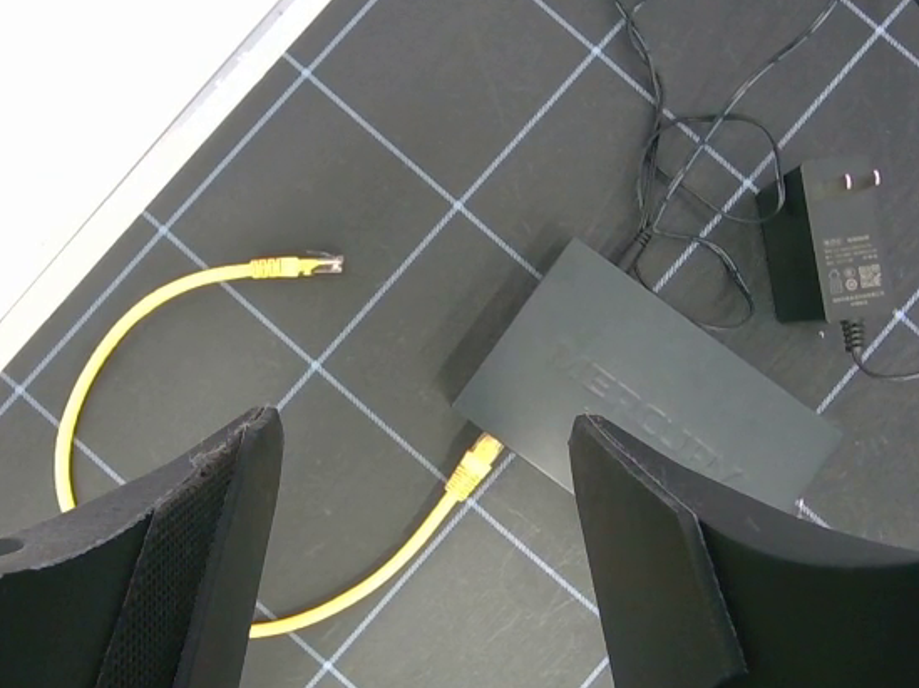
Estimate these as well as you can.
Question: is the yellow plug located at (477,462) more right than the gripper fingers
True or false?
Answer: true

Question: How far is the fingertip position from the power adapter located at (831,275)? No need to be exact. Reply in plain English.
Answer: The gap is 234 millimeters.

Question: Along the direction of approach, how far does the yellow plug located at (477,462) lie ahead of the tips? No need to be exact. Reply in plain English.
Answer: I'd say 77 millimeters.

